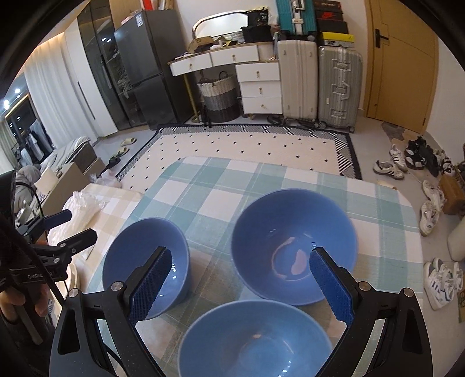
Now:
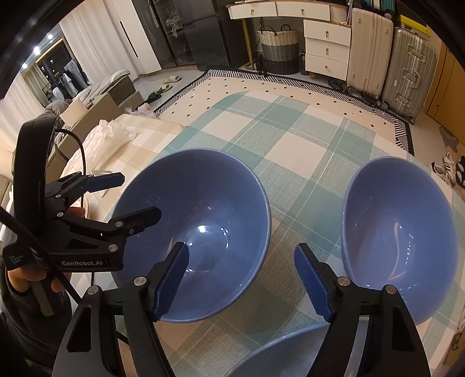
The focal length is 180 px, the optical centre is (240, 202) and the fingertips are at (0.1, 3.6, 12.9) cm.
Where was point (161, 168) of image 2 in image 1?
[129, 232]
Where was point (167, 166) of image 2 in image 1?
[133, 230]
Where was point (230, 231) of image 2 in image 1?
[178, 265]
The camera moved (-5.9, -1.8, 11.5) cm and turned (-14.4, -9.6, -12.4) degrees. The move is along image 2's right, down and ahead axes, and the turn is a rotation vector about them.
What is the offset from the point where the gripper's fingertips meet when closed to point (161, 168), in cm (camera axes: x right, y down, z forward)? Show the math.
Match in image 1: (129, 232)
Lens distortion: too large to triangulate
Depth by eye ≈ 18.0 cm
Right of the camera ≈ -8.6 cm
Down from the camera ≈ -3.7 cm
From the fingertips = (right, down, depth) - fingertips = (-8.6, -3.7, 18.0) - (0.1, 3.6, 12.9) = (-8.7, -7.3, 5.1) cm
Between the fingers? no
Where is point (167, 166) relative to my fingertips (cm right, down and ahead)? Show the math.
Match in image 1: (133, 230)
Lens distortion: too large to triangulate
Depth by eye ≈ 18.0 cm
Right of the camera ≈ -7.8 cm
Down from the camera ≈ -3.9 cm
From the fingertips = (right, down, depth) - fingertips = (-7.8, -3.9, 18.0) - (0.1, 3.6, 12.9) = (-7.9, -7.5, 5.1) cm
Between the fingers? no
